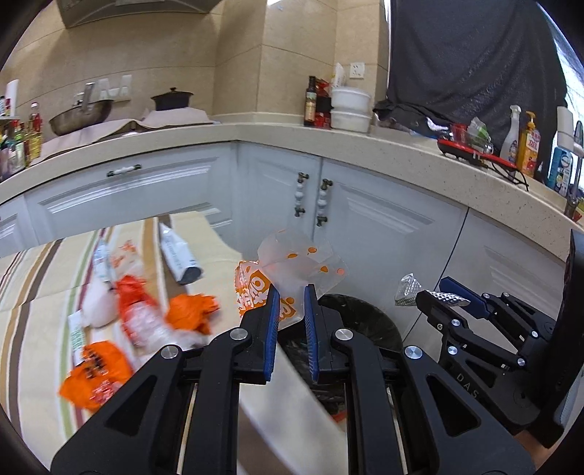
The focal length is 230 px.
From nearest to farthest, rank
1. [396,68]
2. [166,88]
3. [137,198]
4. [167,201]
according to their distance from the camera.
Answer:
[137,198], [167,201], [396,68], [166,88]

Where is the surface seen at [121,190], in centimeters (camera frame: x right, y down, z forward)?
(-52.5, -14.1, 53.2)

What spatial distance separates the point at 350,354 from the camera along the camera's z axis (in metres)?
0.07

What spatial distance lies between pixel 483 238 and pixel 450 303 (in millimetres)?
231

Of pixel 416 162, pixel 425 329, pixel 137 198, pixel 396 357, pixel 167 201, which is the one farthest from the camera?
pixel 167 201

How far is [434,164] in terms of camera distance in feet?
0.95

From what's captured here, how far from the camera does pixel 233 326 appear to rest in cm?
21.1

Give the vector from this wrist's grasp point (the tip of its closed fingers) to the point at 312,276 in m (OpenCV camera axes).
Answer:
(0.012, -0.011, 0.000)

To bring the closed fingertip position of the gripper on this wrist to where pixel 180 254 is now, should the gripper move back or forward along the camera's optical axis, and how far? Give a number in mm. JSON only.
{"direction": "forward", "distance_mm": 146}

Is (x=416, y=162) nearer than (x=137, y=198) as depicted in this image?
Yes

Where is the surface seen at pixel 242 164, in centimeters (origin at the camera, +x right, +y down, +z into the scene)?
(-17.9, -25.4, 76.4)

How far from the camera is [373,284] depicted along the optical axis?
0.49 metres

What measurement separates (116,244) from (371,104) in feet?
3.37

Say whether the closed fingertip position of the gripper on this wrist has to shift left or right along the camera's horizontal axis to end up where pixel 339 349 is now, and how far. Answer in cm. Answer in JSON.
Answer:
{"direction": "right", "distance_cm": 1.7}

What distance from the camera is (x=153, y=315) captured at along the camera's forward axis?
6.02 inches

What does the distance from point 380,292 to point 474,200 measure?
0.971ft

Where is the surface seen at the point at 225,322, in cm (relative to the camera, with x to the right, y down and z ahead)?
(-7.0, 8.9, 21.4)

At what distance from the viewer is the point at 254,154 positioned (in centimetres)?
69.7

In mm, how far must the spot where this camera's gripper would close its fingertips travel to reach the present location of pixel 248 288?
27

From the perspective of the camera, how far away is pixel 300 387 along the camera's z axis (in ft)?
0.52

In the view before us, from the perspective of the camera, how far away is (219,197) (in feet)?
2.62

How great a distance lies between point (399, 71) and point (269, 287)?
1158 millimetres

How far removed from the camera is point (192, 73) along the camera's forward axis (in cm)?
91.1

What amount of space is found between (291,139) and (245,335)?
1.718ft

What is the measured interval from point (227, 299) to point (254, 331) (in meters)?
0.17

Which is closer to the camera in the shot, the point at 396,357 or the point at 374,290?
the point at 396,357

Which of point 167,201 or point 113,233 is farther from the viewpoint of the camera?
point 167,201
